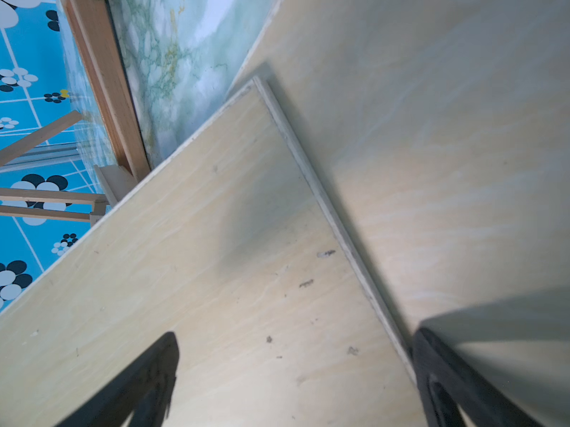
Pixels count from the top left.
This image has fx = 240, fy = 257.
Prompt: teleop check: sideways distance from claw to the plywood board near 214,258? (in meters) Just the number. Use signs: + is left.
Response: 0.041

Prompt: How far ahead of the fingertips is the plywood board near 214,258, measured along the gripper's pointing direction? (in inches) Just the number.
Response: 1.7

